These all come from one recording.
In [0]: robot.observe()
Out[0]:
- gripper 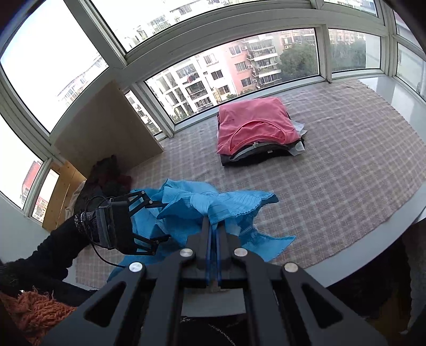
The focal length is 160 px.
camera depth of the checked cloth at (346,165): 35 centimeters
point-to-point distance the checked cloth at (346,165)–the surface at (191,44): 62 centimeters
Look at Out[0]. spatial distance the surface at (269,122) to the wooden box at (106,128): 63 centimeters
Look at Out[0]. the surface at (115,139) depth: 61 centimeters
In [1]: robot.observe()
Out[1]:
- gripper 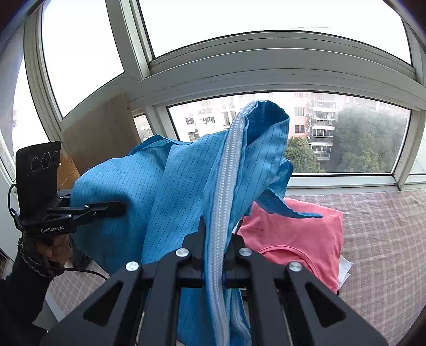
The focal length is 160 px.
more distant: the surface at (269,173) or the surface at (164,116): the surface at (164,116)
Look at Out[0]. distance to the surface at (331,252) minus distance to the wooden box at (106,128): -30 centimeters
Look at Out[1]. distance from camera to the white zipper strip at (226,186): 9 centimeters
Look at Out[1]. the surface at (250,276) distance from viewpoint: 6 centimeters
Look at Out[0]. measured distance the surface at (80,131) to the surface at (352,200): 101 centimeters
